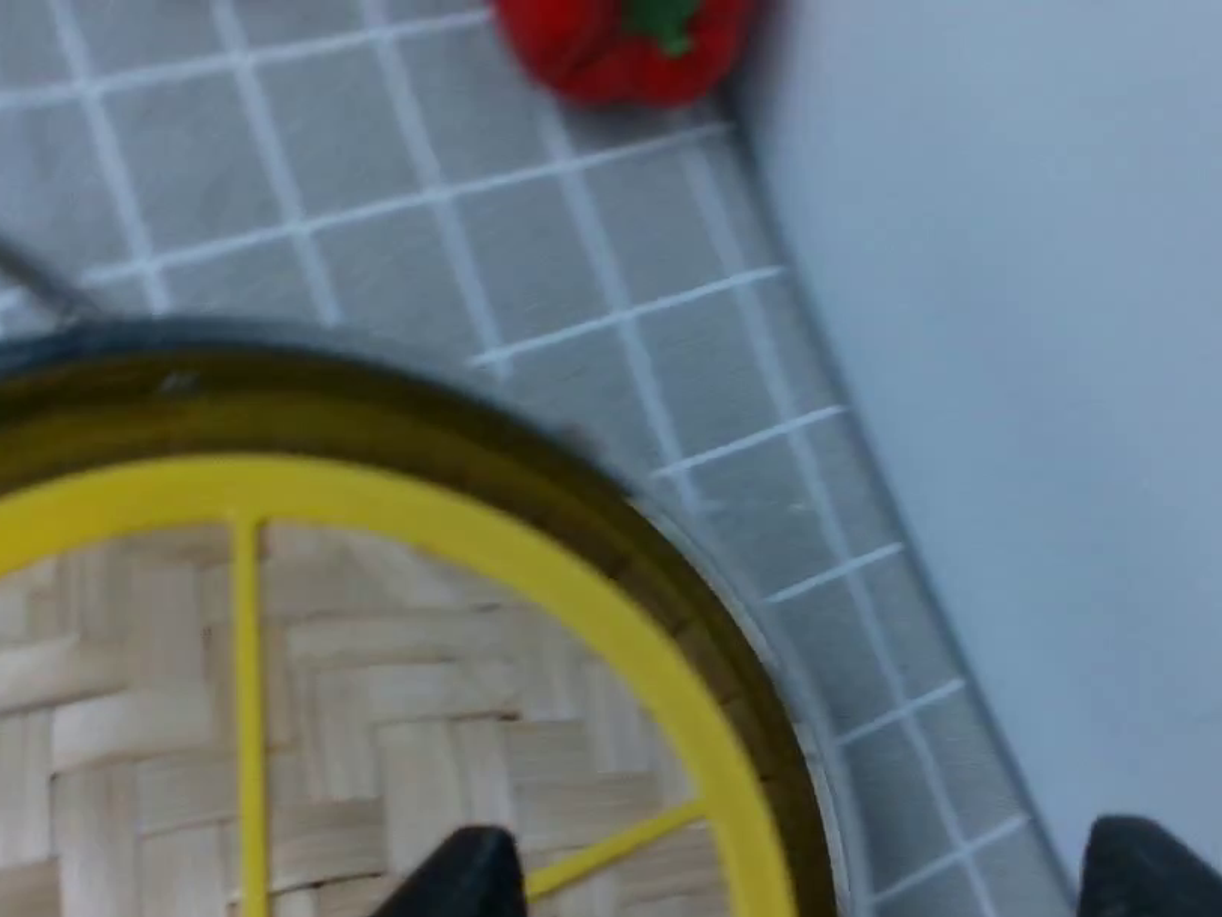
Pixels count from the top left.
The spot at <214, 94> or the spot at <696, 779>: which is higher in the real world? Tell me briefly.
The spot at <696, 779> is higher.
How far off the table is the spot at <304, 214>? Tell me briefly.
It's 0 cm up.
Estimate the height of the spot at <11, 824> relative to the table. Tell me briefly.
It's 7 cm up.
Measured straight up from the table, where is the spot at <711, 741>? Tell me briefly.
Its height is 8 cm.
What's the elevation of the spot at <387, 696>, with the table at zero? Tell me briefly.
Its height is 8 cm.
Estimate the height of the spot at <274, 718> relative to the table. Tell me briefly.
Its height is 8 cm.
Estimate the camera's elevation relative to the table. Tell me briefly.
The camera is at 37 cm.
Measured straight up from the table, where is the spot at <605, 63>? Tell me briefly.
Its height is 5 cm.
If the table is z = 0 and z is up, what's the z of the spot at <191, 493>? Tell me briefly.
It's 8 cm up.
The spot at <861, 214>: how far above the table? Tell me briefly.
Its height is 4 cm.
